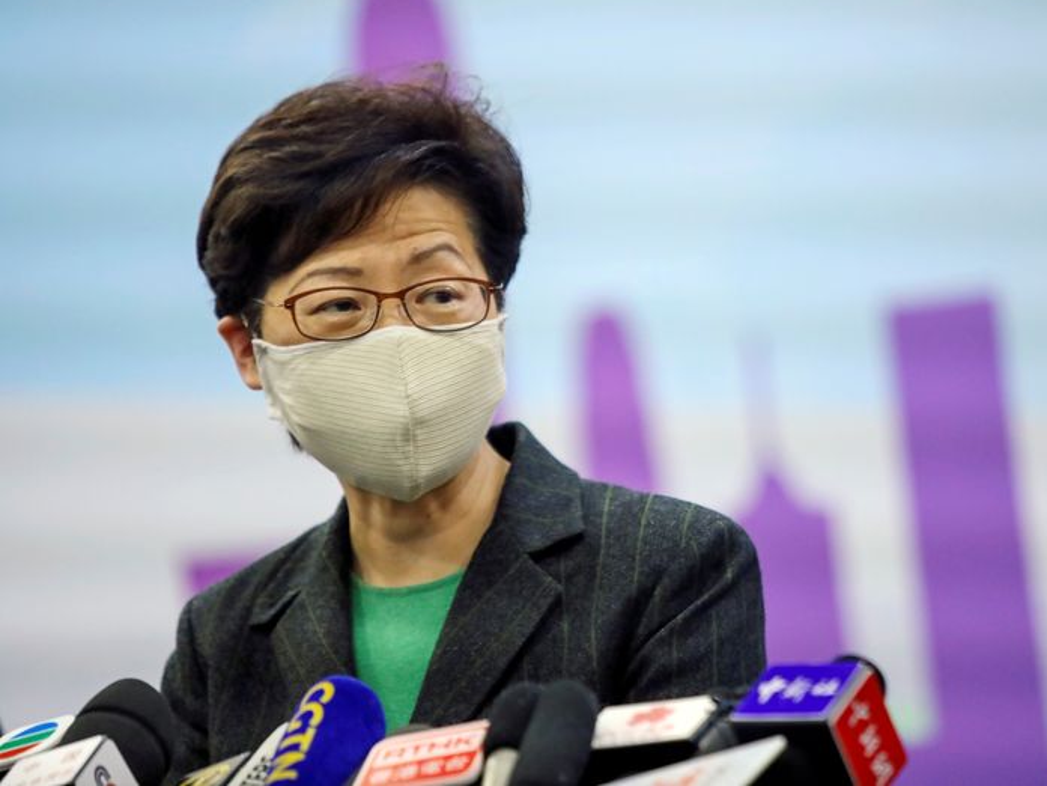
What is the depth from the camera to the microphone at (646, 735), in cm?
328.8
